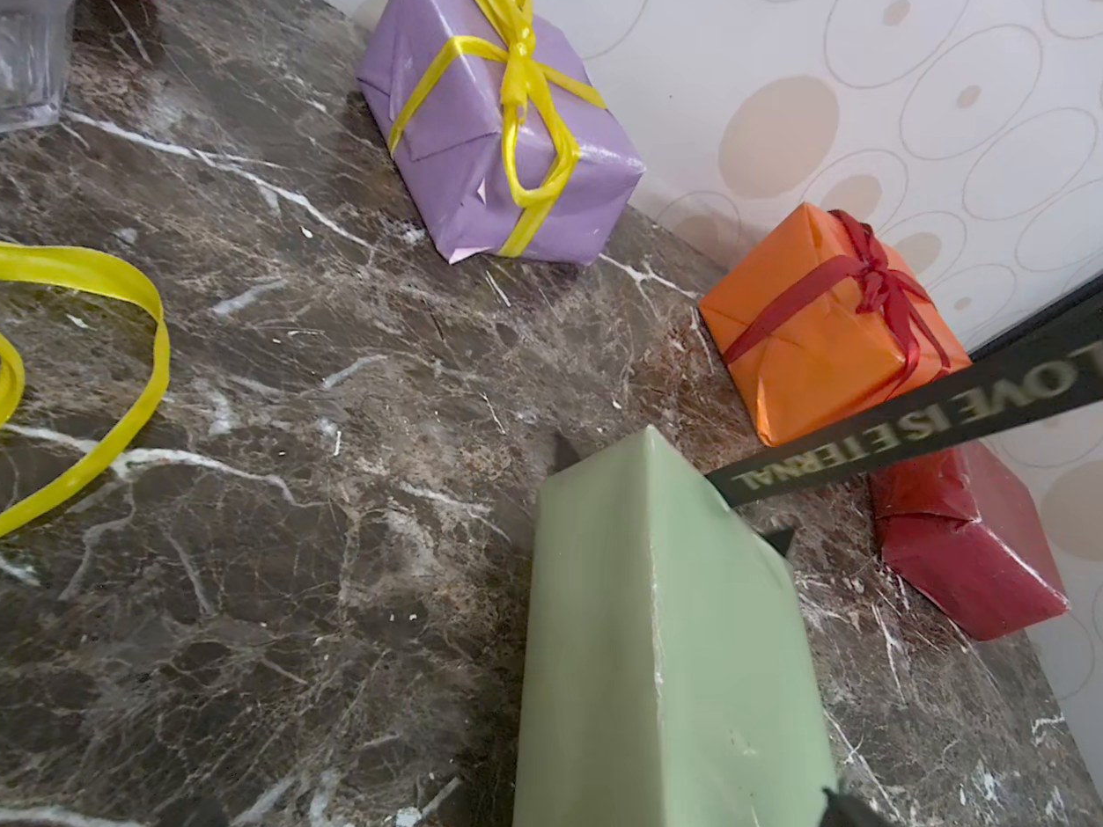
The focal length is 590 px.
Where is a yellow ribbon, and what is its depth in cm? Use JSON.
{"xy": [517, 32], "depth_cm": 34.1}
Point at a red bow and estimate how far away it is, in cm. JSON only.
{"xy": [892, 289], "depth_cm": 41.6}
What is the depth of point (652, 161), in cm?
56.0
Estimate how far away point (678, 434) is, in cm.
41.6
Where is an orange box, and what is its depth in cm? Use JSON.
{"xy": [827, 362], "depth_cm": 42.8}
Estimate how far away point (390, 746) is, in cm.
21.9
